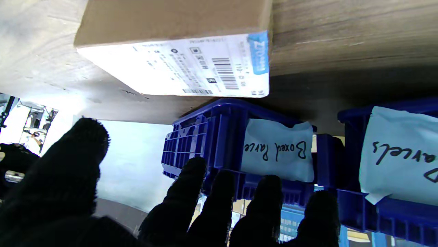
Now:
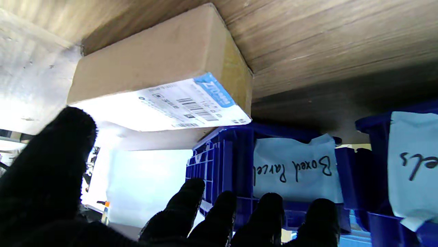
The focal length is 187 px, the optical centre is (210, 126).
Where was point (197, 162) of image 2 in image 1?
[182, 135]
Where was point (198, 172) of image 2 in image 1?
[184, 145]
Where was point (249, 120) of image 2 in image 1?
[267, 93]
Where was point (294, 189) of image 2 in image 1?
[274, 168]
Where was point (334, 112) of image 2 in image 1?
[322, 101]
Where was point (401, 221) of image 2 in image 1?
[366, 196]
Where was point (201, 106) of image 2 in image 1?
[233, 70]
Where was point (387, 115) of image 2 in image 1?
[368, 108]
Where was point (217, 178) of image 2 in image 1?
[209, 151]
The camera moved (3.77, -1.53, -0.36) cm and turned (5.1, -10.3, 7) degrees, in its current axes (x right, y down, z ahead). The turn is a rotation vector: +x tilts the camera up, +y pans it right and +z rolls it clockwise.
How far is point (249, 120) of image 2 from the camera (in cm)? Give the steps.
In image 1: (267, 93)
Lens distortion: small
Without the rotation = (267, 93) rotated by (-5.1, 10.3, -7) degrees = (301, 99)
Shift in x = 301 − 249 = 52 px
Pixels from centre = 301 − 210 = 91 px
Depth = (focal length × move right − pixels from centre × move ahead) ÷ shift = (187 × 3.77 − 91 × (-0.36)) ÷ 52 = (704.99 − (-32.76)) ÷ 52 = 737.75 ÷ 52 = 14.2 cm
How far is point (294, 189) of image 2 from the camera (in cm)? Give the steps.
In image 1: (274, 168)
Lens distortion: small
Without the rotation = (274, 168) rotated by (-5.1, 10.3, -7) degrees = (323, 179)
Shift in x = 323 − 294 = 29 px
Pixels from centre = 323 − 210 = 113 px
Depth = (focal length × move right − pixels from centre × move ahead) ÷ shift = (187 × 3.77 − 113 × (-0.36)) ÷ 29 = (704.99 − (-40.68)) ÷ 29 = 745.67 ÷ 29 = 25.7 cm
